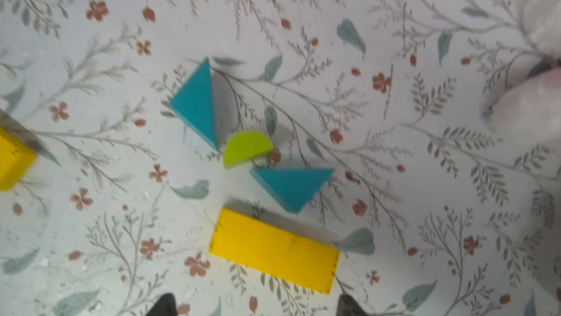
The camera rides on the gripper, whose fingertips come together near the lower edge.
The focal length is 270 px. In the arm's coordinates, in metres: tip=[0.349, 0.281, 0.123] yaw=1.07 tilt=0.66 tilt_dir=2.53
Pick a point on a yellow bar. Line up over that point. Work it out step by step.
Yellow bar: pixel (248, 242)
Where the gripper would land: (246, 267)
Gap right in the picture ≈ 0.001 m
Gap up in the picture ≈ 0.015 m
Picture right, in the arm's axes = (cos(yaw), sin(yaw)) = (cos(1.07), sin(1.07)) = (0.480, 0.877)
Picture up, in the arm's axes = (-sin(yaw), cos(yaw)) = (-0.877, 0.480)
Move = gap right * picture right + gap up * picture up = 0.001 * (0.480, 0.877) + 0.015 * (-0.877, 0.480) = (-0.013, 0.008) m
New position = tip + move = (0.349, 0.281) + (-0.013, 0.008) = (0.336, 0.289) m
Length of the move = sqrt((-0.013)^2 + 0.008^2) = 0.015 m
Already lined up (within 0.02 m)? 0.015 < 0.02, so yes
